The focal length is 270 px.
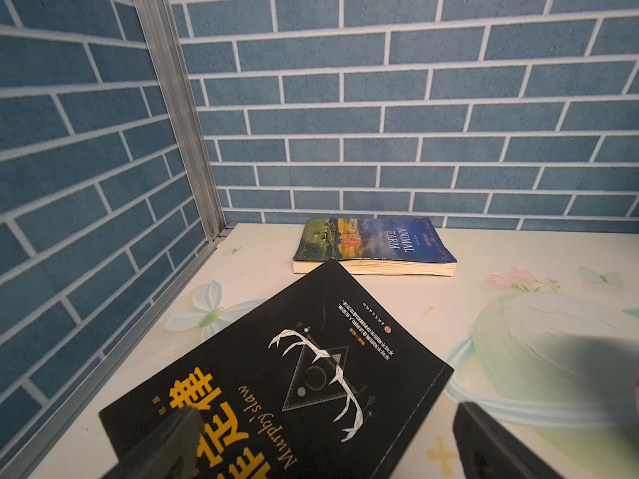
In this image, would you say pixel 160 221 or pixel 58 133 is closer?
pixel 58 133

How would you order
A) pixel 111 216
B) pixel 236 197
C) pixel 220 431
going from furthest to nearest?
1. pixel 236 197
2. pixel 111 216
3. pixel 220 431

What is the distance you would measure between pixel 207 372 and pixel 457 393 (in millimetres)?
196

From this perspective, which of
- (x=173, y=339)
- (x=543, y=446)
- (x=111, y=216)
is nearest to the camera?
(x=543, y=446)

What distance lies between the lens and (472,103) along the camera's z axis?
387 mm

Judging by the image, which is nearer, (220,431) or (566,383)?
(220,431)

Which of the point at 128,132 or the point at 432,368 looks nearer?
the point at 432,368

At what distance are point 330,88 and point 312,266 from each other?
0.246 m

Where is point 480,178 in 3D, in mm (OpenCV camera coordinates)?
(260, -90, 431)

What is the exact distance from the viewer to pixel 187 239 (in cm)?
50.1

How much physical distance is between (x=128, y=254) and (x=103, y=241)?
1.54 inches

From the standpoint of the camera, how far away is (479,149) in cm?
41.1

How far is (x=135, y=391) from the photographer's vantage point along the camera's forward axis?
163 millimetres

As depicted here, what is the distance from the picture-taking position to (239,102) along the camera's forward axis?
1.417 feet

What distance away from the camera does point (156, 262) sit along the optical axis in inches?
16.97

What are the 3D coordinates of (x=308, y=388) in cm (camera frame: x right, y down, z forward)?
(-0.8, 9.9, 18.3)

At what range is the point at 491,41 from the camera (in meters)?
0.355

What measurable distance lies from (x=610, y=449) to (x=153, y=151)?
1.934 feet

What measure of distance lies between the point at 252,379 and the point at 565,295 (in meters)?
0.359

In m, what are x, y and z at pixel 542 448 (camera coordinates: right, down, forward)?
(0.159, 0.139, 0.177)

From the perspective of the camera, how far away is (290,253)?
0.422 m

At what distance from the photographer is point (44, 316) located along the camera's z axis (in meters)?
0.287

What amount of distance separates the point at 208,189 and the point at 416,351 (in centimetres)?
42.6
